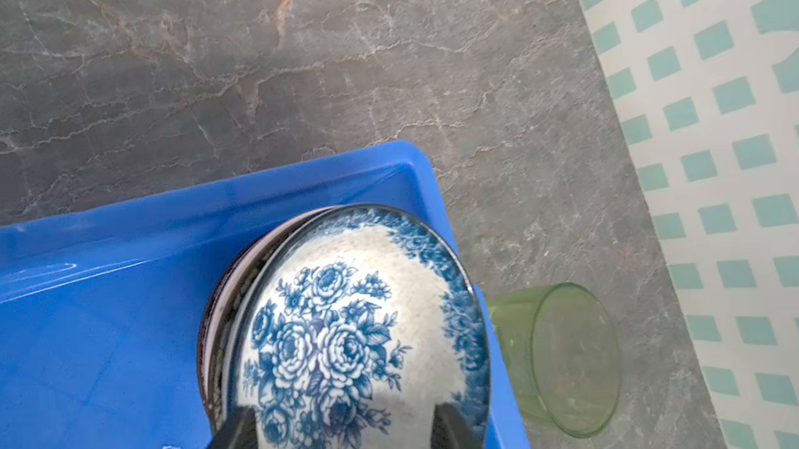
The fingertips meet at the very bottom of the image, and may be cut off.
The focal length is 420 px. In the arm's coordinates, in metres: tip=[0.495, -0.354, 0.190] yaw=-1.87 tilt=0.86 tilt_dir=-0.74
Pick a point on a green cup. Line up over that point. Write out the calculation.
Green cup: at (554, 327)
Going straight down, the gripper lands at: (250, 391)
Error right in the picture ≈ 0.185 m
Error up in the picture ≈ 0.021 m
Picture right, in the arm's axes = (cos(yaw), sin(yaw)) = (cos(-1.87), sin(-1.87)) = (-0.295, -0.956)
Picture up, in the arm's axes = (-sin(yaw), cos(yaw)) = (0.956, -0.295)
Move = error right * picture right + error up * picture up = 0.185 * (-0.295, -0.956) + 0.021 * (0.956, -0.295) = (-0.034, -0.183) m
Goal = tip + move = (0.495, -0.354) + (-0.034, -0.183) = (0.461, -0.537) m
Distance to move = sqrt((-0.034)^2 + (-0.183)^2) = 0.186 m
Lined up already (within 0.02 m)? 0.186 >= 0.02, so no
